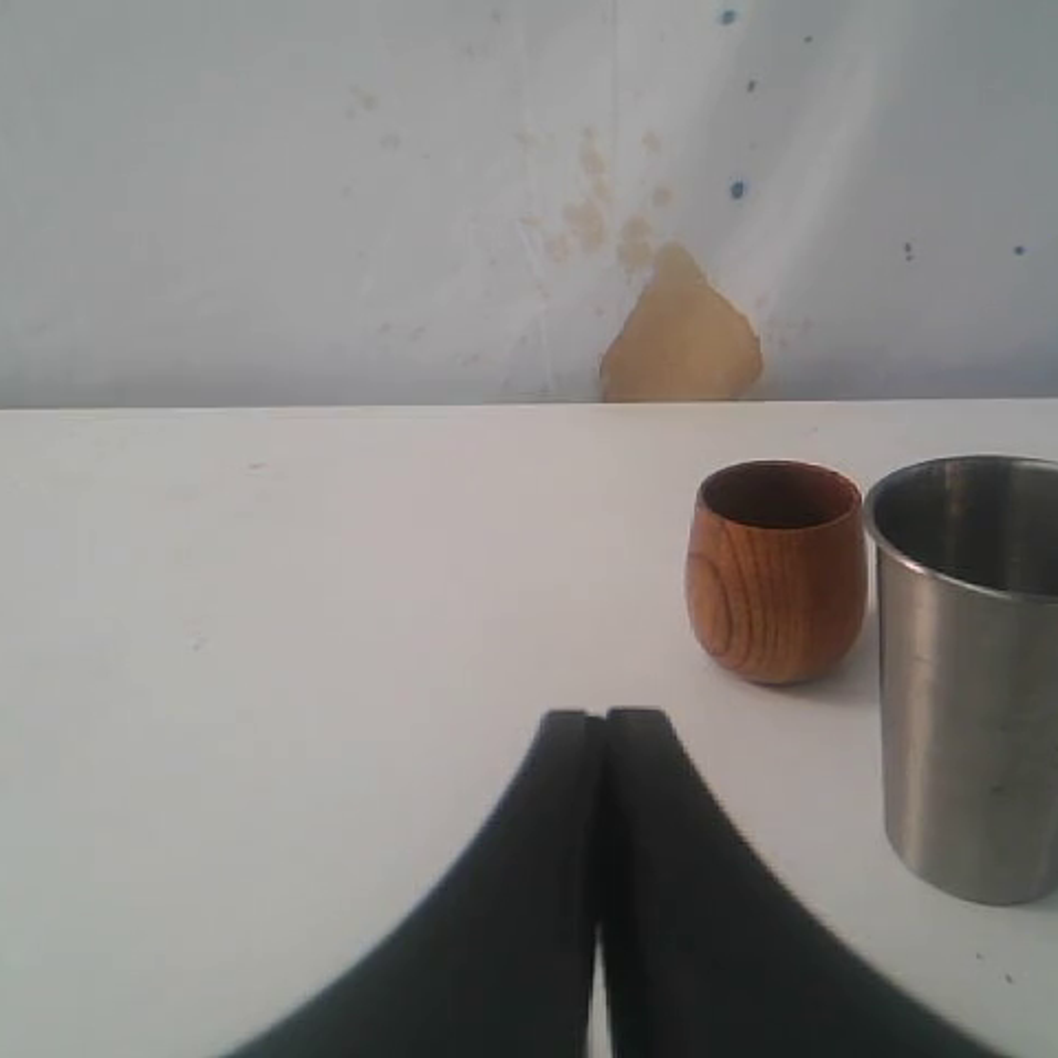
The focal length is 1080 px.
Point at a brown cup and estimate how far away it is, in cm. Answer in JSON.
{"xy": [776, 574], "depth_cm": 40.6}
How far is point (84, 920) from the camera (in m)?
0.348
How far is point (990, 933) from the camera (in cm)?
33.3
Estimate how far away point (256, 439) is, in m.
0.691
